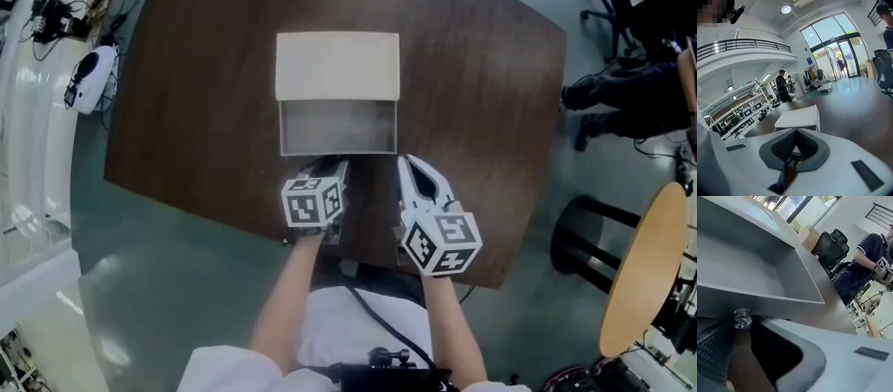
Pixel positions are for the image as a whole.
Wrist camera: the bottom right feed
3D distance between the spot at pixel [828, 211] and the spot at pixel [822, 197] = 0.61 metres.
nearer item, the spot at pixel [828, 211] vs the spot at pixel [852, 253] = The spot at pixel [828, 211].
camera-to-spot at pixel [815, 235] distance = 3.50 metres.
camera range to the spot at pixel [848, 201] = 3.83 metres.
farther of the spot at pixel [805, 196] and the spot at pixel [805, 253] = The spot at pixel [805, 196].
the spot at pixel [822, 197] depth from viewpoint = 3.66 metres.
